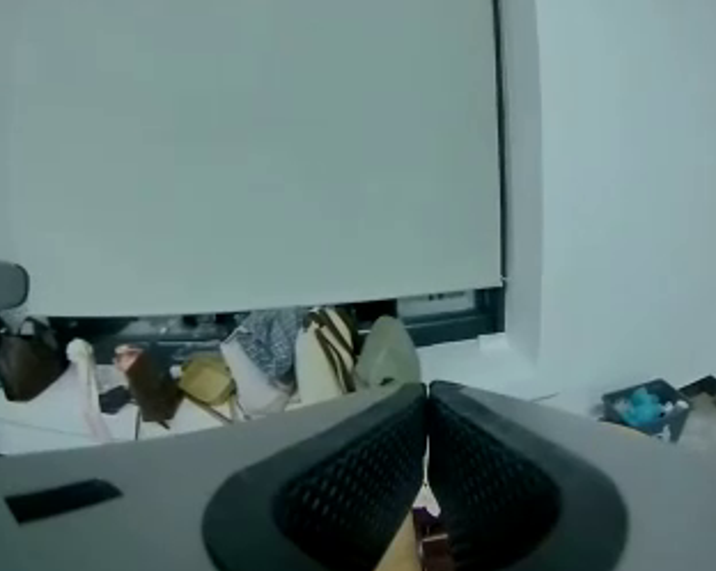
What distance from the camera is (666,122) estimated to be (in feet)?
2.451

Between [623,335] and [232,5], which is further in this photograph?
[623,335]

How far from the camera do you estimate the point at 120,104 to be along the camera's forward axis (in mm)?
917

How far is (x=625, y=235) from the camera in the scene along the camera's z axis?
855 mm

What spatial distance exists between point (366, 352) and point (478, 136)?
0.754 meters

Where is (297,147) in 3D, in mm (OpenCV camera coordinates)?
(-189, -395, 974)

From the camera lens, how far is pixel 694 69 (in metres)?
0.687

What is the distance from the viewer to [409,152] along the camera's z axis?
0.986 m

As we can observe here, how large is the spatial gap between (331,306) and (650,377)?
1179 mm

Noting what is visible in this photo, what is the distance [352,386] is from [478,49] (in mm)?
1113

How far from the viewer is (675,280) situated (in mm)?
905

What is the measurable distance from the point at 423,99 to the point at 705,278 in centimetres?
123.7

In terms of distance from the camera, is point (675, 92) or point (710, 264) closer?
point (675, 92)

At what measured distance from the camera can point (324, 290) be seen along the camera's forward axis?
1.105 meters

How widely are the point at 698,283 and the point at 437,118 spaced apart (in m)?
1.142

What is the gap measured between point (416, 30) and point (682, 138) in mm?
974

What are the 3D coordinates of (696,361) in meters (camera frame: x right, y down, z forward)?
(1.318, 0.391, 1.018)

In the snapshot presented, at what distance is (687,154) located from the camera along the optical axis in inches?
30.59

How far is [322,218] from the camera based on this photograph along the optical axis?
104.0 centimetres

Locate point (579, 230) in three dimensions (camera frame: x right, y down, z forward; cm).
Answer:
(62.5, -13.6, 85.0)
